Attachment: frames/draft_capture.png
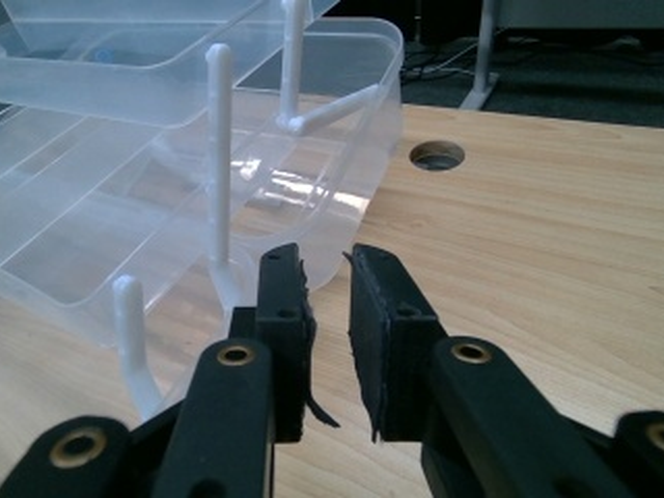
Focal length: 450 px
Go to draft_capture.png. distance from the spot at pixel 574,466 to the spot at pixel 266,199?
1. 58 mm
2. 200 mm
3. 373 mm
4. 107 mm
3.
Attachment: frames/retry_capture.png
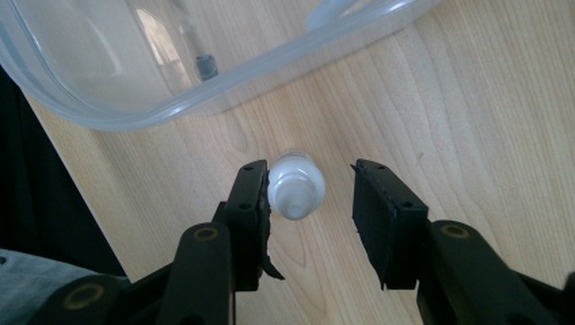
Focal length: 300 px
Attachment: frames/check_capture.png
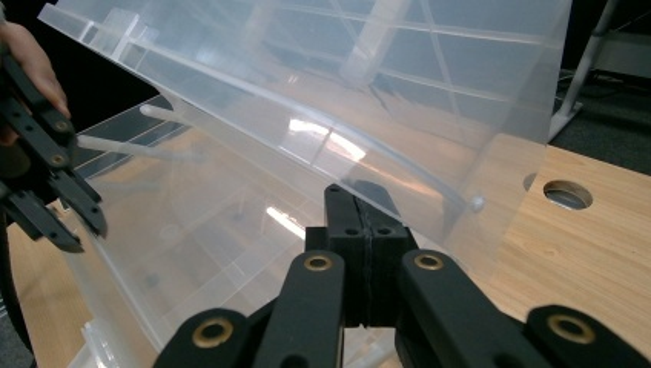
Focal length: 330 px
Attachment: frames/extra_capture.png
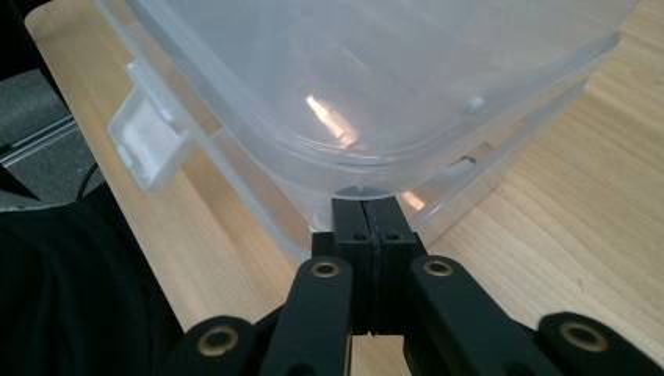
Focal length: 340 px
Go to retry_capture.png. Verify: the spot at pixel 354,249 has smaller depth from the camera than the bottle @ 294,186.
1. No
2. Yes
1.
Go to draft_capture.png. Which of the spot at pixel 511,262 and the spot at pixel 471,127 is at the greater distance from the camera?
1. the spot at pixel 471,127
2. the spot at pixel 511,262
1.
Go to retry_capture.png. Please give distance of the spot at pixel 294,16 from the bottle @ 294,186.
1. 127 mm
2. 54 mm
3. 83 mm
1.
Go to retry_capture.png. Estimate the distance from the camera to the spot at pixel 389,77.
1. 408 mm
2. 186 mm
2.
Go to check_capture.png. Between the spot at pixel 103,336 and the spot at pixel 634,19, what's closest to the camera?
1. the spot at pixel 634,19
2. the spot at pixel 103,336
2.
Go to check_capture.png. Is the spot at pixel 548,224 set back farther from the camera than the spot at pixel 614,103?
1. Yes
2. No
2.
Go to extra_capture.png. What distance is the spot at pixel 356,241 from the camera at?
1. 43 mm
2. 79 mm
2.
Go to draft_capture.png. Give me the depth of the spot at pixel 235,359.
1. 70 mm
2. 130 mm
1.
